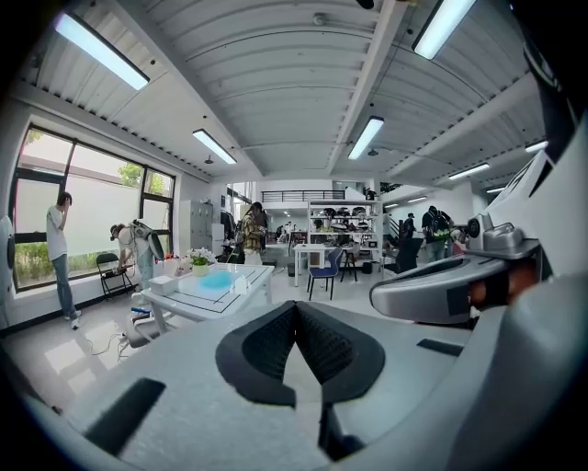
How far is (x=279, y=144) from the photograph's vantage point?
249.8 cm

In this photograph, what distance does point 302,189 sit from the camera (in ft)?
15.756

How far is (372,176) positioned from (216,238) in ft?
17.113

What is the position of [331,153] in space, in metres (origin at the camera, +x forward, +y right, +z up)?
(3.005, 0.885, 1.900)

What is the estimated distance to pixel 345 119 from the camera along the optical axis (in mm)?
1771

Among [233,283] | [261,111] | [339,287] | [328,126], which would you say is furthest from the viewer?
[339,287]

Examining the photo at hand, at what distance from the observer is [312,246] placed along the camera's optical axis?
2906 millimetres

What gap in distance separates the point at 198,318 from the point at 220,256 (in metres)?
4.231

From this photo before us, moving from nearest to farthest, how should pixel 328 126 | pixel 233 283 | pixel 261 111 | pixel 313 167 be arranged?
1. pixel 233 283
2. pixel 261 111
3. pixel 328 126
4. pixel 313 167

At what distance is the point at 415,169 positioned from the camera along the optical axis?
3141 millimetres

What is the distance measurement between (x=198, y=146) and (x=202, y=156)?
0.499 meters

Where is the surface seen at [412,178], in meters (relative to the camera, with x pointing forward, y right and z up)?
(3.675, 3.964, 1.805)

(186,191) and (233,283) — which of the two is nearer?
(233,283)

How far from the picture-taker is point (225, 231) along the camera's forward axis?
15.117 feet

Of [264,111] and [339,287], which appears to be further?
[339,287]

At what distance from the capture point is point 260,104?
1.549m

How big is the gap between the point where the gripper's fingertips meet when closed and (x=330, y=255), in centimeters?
234.5

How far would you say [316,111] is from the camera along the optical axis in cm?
172.8

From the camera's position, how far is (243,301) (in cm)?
60.8

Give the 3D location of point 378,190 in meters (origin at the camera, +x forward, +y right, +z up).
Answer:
(3.787, 2.600, 1.279)

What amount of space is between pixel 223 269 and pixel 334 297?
180.6 cm

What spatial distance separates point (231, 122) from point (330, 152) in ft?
7.202

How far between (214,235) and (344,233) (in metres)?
3.757

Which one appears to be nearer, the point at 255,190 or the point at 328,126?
the point at 328,126

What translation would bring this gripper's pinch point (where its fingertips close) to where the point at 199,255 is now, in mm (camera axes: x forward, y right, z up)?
(791, -701, -114)

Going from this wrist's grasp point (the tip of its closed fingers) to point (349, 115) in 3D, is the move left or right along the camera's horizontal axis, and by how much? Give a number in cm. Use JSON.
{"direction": "right", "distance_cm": 80.6}

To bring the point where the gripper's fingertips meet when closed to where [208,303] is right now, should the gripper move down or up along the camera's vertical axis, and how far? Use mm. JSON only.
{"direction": "down", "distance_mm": 275}
